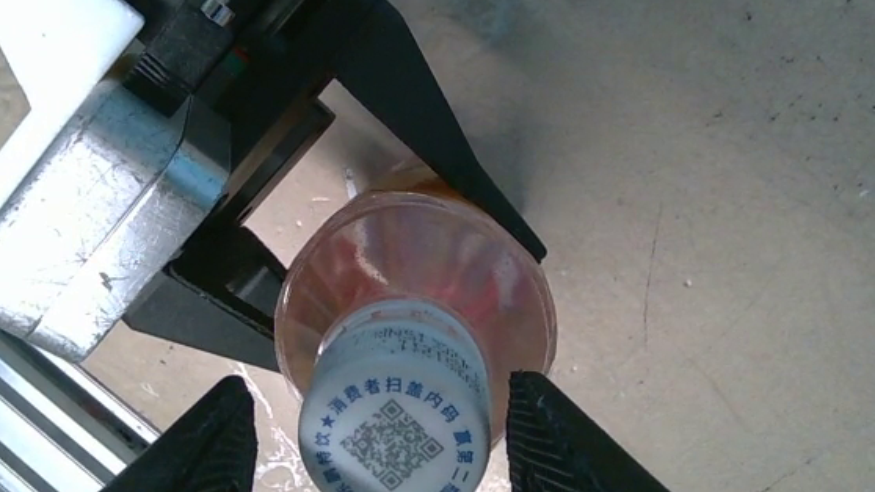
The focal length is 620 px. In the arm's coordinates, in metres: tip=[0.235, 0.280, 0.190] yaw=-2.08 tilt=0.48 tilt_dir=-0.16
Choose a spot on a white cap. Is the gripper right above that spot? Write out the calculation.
White cap: pixel (395, 436)
Spot straight below the gripper: (382, 406)
Gap right in the image ≈ 0.003 m
Gap up in the image ≈ -0.003 m
Image right, in the arm's axes = (cos(yaw), sin(yaw)) = (cos(-2.08), sin(-2.08)) = (-0.487, -0.873)
Image up, in the arm's axes = (-sin(yaw), cos(yaw)) = (0.873, -0.487)
Move = gap right × image right + gap up × image up = 0.003 × (-0.487, -0.873) + (-0.003) × (0.873, -0.487) = (-0.004, -0.001) m
Target = tip + move = (0.235, 0.280) + (-0.004, -0.001) = (0.231, 0.279) m
Distance to move = √((-0.004)² + (-0.001)²) = 0.004 m
Lined up (within 0.02 m)? 0.004 < 0.02, so yes
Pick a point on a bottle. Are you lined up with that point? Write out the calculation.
Bottle: pixel (413, 306)
Spot straight below the gripper: (382, 406)
Gap right in the image ≈ 0.004 m
Gap up in the image ≈ 0.014 m
Image right, in the arm's axes = (cos(yaw), sin(yaw)) = (cos(-2.08), sin(-2.08)) = (-0.487, -0.873)
Image up, in the arm's axes = (-sin(yaw), cos(yaw)) = (0.873, -0.487)
Move = gap right × image right + gap up × image up = 0.004 × (-0.487, -0.873) + 0.014 × (0.873, -0.487) = (0.010, -0.010) m
Target = tip + move = (0.235, 0.280) + (0.010, -0.010) = (0.245, 0.270) m
Distance to move = √(0.010² + (-0.010)²) = 0.014 m
Lined up (within 0.02 m)? 0.014 < 0.02, so yes
